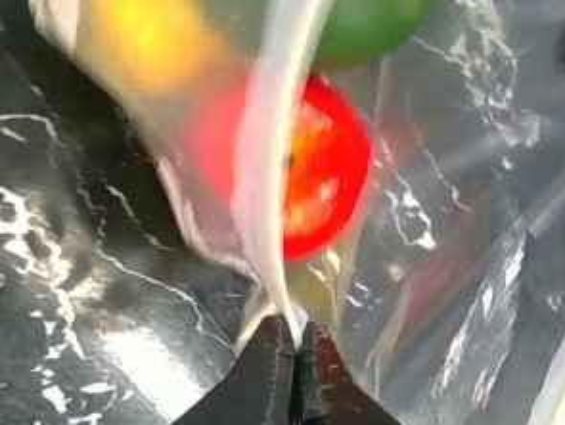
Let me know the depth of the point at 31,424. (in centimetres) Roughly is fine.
Roughly 36 centimetres.
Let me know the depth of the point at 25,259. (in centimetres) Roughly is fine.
Roughly 36 centimetres.
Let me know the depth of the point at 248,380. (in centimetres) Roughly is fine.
Roughly 10 centimetres.
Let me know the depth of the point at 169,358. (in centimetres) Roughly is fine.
Roughly 39 centimetres.
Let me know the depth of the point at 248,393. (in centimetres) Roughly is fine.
Roughly 10 centimetres.
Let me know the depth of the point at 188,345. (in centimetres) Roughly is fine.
Roughly 40 centimetres.
